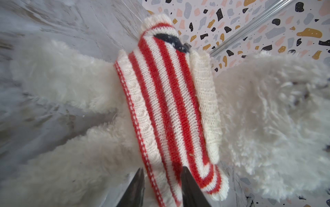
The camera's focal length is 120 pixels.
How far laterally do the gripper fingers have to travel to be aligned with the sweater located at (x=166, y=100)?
right by 0.4 cm
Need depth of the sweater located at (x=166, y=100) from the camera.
9.5 cm
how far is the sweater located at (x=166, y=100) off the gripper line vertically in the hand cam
up by 5.1 cm
